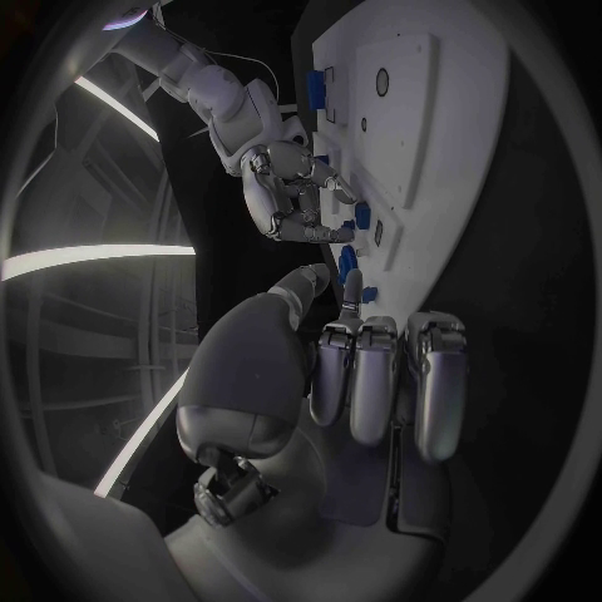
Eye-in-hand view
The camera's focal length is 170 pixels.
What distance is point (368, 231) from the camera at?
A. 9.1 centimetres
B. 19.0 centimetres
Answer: B
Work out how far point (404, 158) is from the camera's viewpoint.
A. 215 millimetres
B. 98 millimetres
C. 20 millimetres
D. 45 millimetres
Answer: B
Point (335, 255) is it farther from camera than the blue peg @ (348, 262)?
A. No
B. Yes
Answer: B
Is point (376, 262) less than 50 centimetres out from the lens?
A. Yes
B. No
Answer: A
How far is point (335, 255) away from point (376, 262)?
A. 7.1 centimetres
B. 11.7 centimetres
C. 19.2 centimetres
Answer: C
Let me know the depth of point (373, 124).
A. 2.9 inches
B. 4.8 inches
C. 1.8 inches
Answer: B
